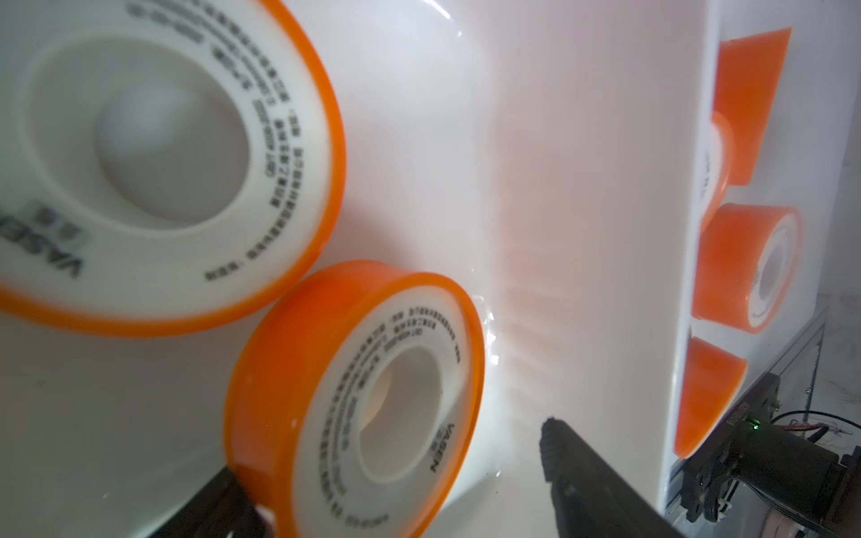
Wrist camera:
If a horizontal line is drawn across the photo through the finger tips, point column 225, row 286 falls above it.
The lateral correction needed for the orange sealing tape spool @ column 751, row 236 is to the right.
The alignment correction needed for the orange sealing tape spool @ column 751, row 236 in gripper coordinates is 17.2 cm right and 2.9 cm up.
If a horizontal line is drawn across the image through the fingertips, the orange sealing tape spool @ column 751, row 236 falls above it.
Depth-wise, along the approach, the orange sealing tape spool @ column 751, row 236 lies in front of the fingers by 8.6 cm.
